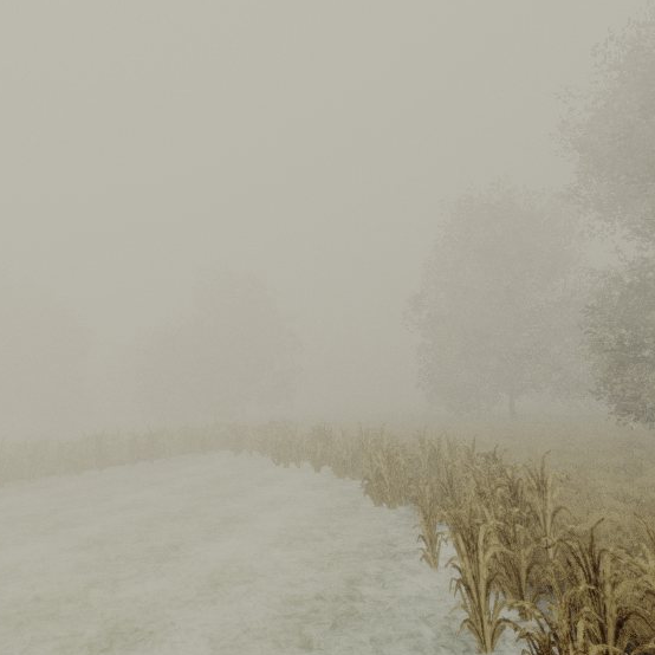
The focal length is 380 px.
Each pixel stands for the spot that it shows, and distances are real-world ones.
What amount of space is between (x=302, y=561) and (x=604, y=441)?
1453cm

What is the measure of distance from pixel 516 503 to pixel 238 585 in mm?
5774

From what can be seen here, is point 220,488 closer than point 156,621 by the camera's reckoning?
No

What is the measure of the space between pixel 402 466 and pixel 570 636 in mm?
7902

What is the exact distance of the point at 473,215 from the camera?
26537mm

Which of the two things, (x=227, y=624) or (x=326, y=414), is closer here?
(x=227, y=624)

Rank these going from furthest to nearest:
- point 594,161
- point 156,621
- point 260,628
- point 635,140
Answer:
point 594,161, point 635,140, point 156,621, point 260,628

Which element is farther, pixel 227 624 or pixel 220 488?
pixel 220 488

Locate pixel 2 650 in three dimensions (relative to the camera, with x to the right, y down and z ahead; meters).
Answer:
(-5.34, 5.34, 5.91)

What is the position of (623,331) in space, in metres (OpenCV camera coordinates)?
(11.20, 0.22, 14.43)

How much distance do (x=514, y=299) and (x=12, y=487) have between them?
100ft

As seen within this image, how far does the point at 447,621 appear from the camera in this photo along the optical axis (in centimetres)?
569

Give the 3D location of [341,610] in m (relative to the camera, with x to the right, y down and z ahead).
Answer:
(0.23, 4.93, 6.31)

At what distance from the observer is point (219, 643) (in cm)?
575

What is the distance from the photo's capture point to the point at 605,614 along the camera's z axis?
12.8ft

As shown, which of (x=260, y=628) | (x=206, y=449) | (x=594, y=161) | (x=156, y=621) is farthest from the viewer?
(x=206, y=449)

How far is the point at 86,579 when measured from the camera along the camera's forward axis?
828 centimetres

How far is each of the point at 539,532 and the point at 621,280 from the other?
14664 millimetres

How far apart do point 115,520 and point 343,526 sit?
7.79 m
